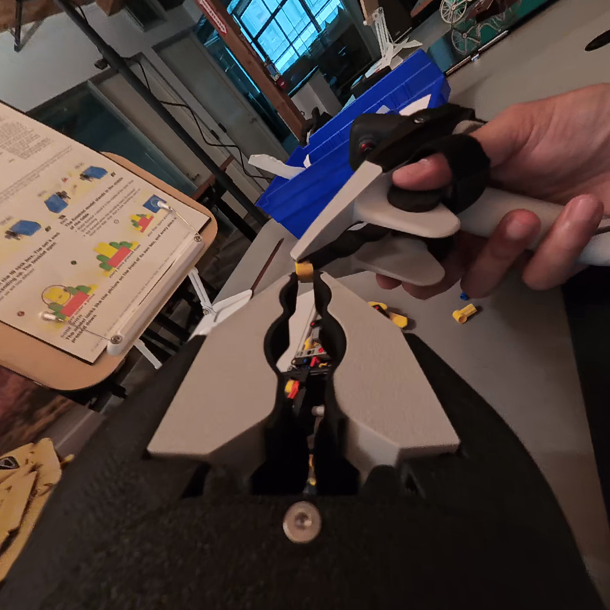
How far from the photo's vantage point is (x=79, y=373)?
0.386 meters

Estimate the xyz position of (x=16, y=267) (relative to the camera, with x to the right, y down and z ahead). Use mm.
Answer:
(-365, -48, 403)

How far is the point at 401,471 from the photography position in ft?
0.200

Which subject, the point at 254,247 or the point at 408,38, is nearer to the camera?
the point at 254,247

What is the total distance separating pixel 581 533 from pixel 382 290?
22.9 centimetres

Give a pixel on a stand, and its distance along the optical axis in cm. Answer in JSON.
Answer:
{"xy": [56, 232], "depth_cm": 43.8}

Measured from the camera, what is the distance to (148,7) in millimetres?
4393

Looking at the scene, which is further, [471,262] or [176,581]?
[471,262]

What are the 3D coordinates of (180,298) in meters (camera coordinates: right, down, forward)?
(-1.081, -0.053, 2.757)

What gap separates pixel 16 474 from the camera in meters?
0.316

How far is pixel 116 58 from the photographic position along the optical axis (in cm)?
65.3

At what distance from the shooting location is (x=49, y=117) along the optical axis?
3453 millimetres

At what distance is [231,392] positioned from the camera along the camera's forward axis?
0.252 feet

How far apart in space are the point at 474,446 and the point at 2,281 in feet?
1.724

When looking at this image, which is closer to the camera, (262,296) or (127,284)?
(262,296)

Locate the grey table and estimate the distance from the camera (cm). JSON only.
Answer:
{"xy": [503, 374], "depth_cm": 19.3}

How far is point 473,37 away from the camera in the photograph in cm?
67.8

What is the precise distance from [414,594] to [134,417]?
2.43 inches

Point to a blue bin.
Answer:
(340,171)

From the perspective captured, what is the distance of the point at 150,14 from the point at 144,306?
6.013m
